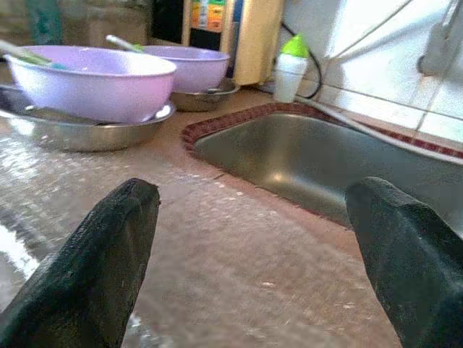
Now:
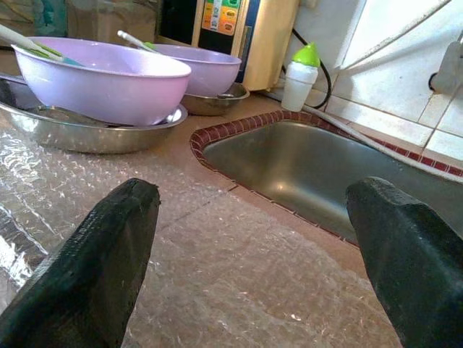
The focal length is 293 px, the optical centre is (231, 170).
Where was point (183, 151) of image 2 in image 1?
[173, 145]
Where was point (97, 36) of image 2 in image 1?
[89, 41]
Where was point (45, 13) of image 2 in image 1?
[41, 23]
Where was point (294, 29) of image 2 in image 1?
[282, 21]
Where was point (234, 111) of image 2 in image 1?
[225, 105]
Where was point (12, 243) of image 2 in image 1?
[14, 230]
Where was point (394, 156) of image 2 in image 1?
[388, 141]
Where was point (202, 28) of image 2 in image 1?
[191, 27]
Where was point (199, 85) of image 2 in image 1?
[188, 83]
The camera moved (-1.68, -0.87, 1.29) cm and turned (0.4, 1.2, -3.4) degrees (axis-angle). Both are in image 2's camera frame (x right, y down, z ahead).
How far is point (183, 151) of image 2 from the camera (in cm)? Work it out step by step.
In image 1: (173, 145)
Lens distortion: small
Without the rotation = (173, 145) rotated by (-0.4, -1.2, 3.4) degrees = (168, 143)
Parallax in x = 168 − 183 = -15 px
Pixels from centre = 168 − 231 = -63 px
Depth = (focal length × move right − pixels from centre × move ahead) ÷ parallax = (293 × (-1.68) − (-63) × 1.29) ÷ (-15) = (-492.24 − (-81.27)) ÷ (-15) = -410.97 ÷ (-15) = 27.4 cm
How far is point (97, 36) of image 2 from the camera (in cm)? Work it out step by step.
In image 1: (89, 41)
Lens distortion: small
Without the rotation = (89, 41) rotated by (-0.4, -1.2, 3.4) degrees = (90, 34)
Parallax in x = 90 − 97 = -7 px, too small to triangulate
Depth by eye ≈ 44.5 cm
